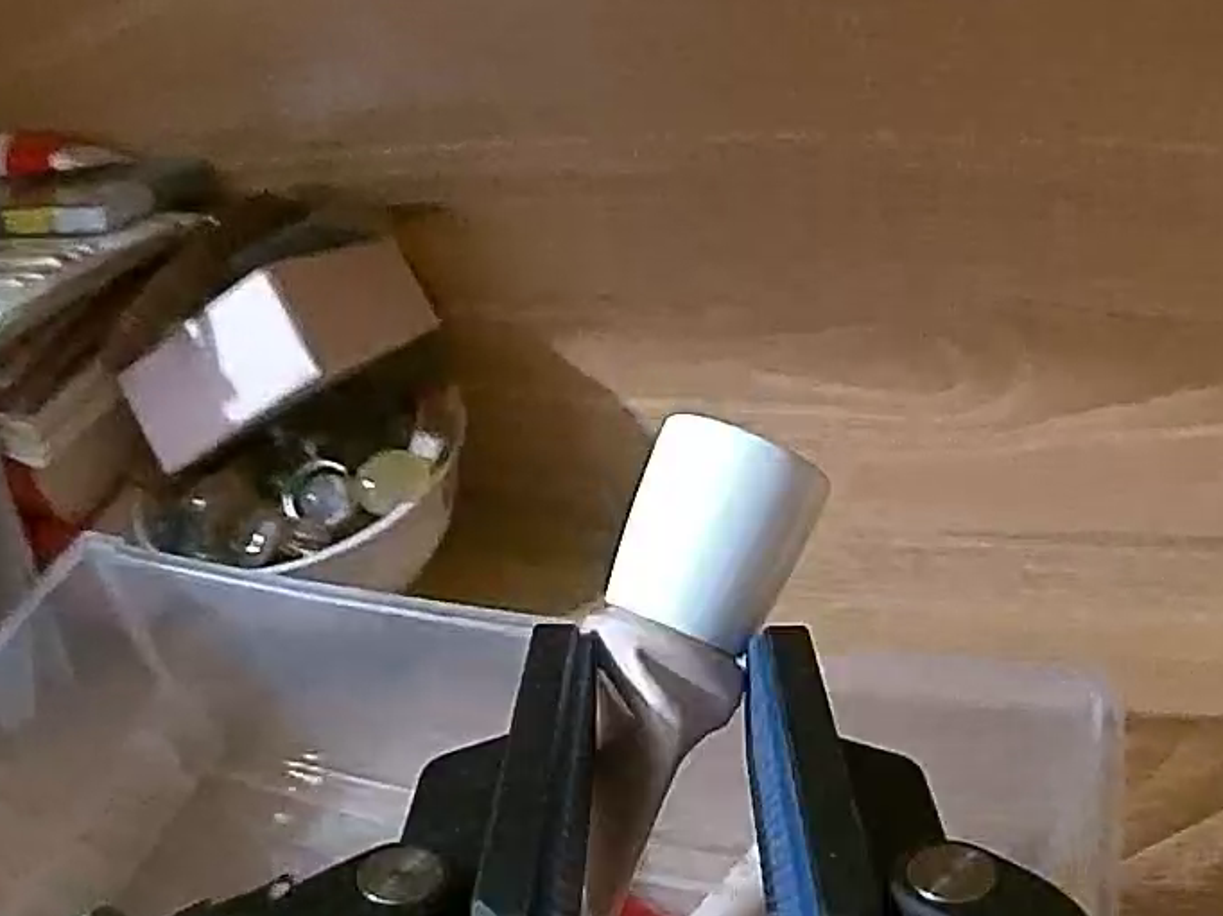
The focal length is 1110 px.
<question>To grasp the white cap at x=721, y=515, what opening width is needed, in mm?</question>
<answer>Roughly 20 mm.</answer>
